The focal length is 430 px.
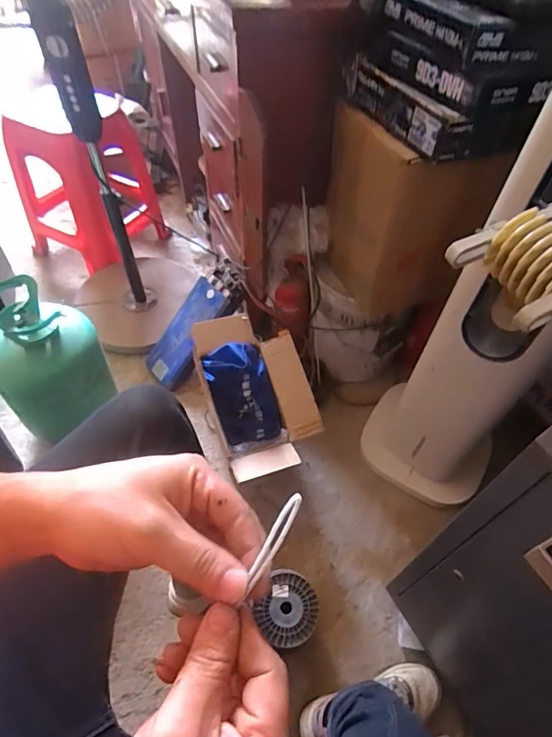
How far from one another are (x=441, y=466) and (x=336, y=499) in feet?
0.899

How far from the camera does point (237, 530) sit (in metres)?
0.245

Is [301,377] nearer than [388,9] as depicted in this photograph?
No

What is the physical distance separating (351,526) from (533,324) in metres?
0.796

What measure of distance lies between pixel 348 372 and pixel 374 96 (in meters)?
0.686

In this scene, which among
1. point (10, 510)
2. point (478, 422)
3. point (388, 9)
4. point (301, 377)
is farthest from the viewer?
point (301, 377)

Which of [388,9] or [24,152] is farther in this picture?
[24,152]

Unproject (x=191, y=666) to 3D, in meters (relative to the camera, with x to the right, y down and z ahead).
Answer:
(-0.041, 0.147, 0.208)

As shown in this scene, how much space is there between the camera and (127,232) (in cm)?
155.0

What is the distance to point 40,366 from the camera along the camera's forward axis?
0.943 meters

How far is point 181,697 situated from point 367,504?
3.077 ft

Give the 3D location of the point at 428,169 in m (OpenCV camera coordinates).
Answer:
(0.261, -0.337, 0.746)

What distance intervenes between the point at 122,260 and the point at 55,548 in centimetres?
150.0

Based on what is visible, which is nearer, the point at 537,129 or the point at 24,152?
the point at 537,129

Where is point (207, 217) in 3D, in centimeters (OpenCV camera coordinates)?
(-25.2, -54.9, 163.5)

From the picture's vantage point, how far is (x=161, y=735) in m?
0.185

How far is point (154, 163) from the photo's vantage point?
193.6cm

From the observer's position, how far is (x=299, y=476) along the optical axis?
1087 millimetres

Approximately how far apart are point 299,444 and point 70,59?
0.973m

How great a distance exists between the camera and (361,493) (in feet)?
3.583

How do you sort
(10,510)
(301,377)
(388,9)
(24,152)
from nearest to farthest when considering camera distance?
(10,510) → (388,9) → (301,377) → (24,152)

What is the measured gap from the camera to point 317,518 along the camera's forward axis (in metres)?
1.042

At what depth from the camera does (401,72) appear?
75.7 cm
